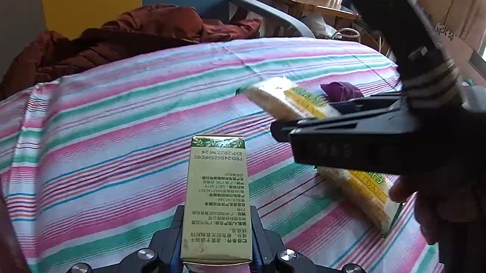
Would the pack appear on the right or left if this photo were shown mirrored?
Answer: Left
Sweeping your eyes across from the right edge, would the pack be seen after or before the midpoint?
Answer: Before
